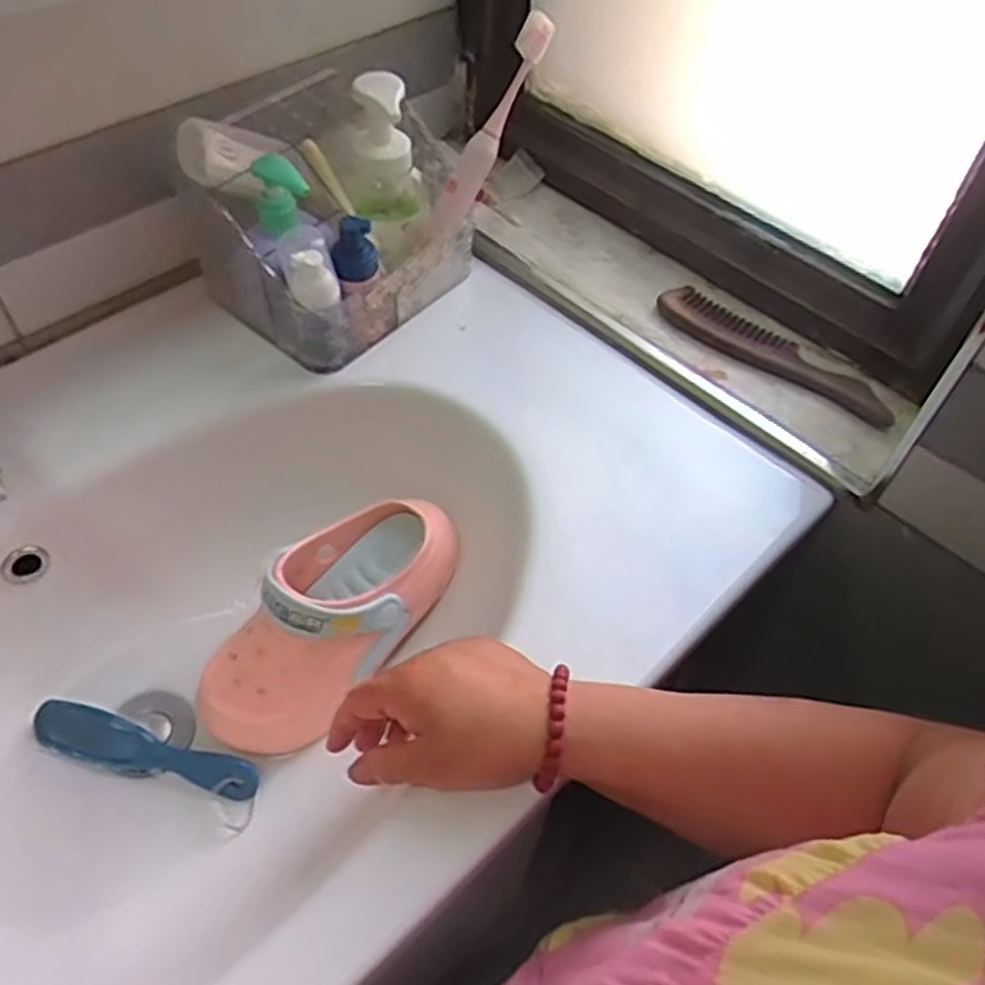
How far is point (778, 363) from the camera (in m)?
0.609
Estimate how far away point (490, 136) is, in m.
0.615
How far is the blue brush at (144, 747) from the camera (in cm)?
56.0
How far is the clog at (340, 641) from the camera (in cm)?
56.9
